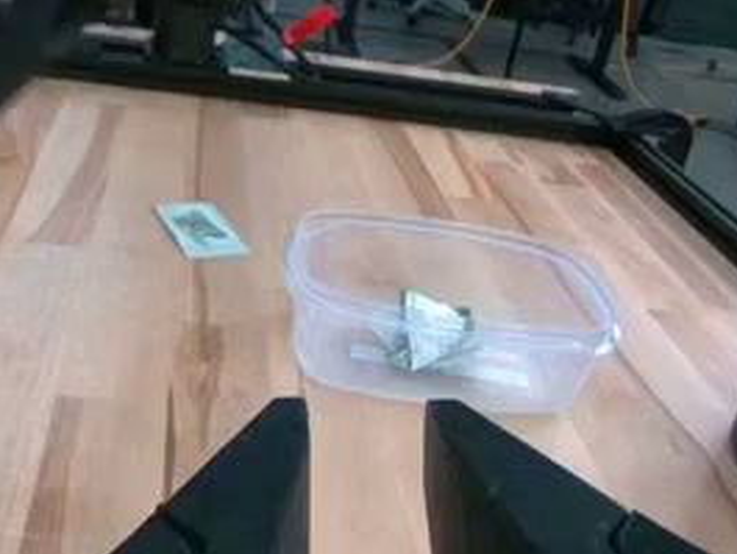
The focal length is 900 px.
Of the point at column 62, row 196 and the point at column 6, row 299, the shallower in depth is the point at column 6, row 299.
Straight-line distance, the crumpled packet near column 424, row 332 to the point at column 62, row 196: 24.7 centimeters.
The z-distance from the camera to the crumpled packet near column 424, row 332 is 37.0 centimeters.
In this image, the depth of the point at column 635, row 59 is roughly 465.3 centimeters.
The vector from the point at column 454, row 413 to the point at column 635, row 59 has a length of 486.1 centimeters.
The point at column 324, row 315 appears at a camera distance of 37.4 centimeters.
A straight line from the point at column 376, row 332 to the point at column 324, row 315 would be 2.3 centimeters long.
